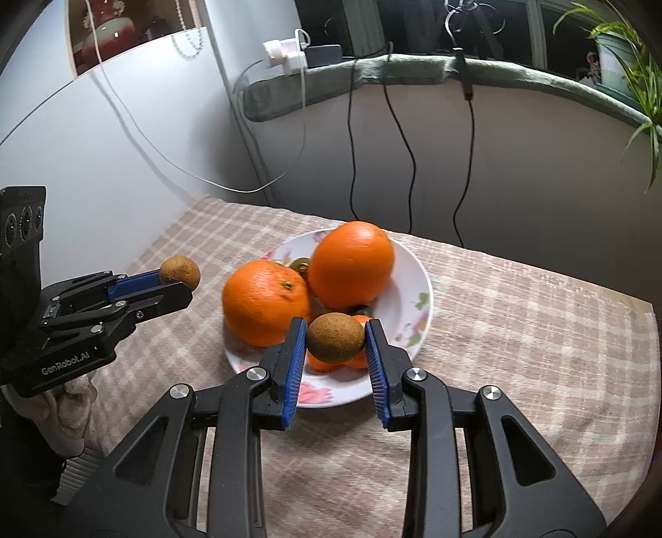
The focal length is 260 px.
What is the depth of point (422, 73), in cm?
25.0
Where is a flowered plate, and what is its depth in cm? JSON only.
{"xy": [403, 309], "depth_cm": 19.5}
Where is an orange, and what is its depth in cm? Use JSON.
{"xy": [263, 294], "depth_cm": 17.6}
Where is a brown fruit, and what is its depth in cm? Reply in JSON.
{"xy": [178, 267], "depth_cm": 14.4}
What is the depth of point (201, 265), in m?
0.329
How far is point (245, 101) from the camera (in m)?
0.441
